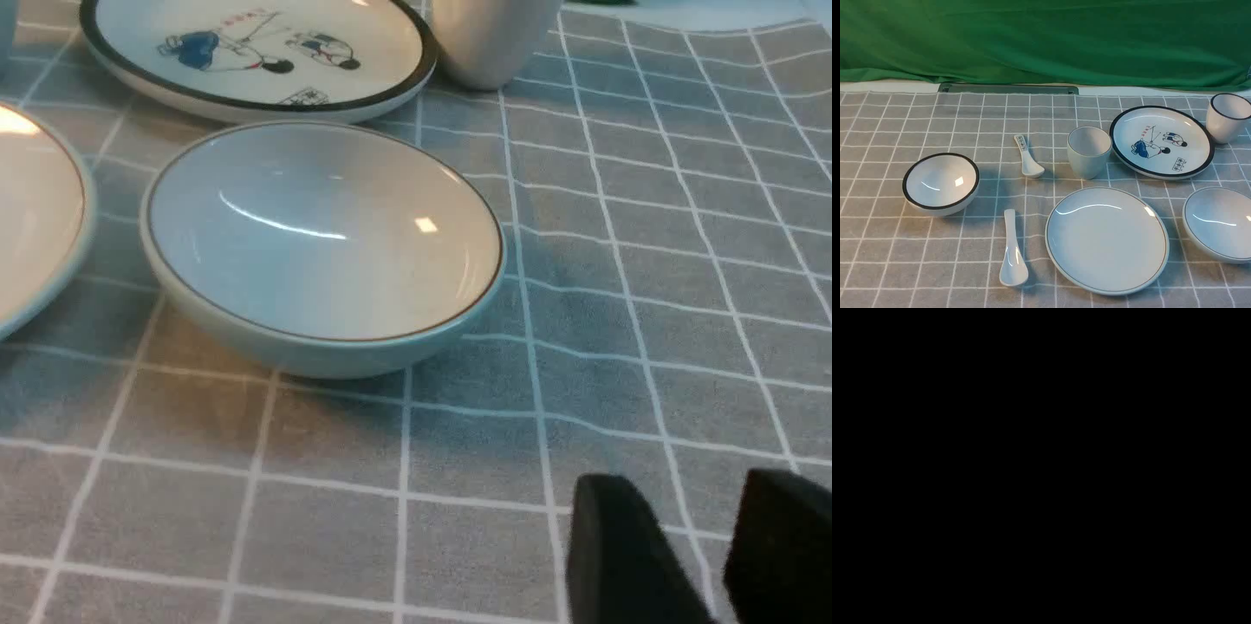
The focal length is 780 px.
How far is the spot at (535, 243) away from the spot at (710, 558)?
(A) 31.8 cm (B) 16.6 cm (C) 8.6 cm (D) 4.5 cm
B
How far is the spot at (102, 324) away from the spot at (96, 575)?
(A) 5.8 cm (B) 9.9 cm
B
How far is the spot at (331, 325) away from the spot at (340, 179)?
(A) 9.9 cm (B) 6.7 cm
B
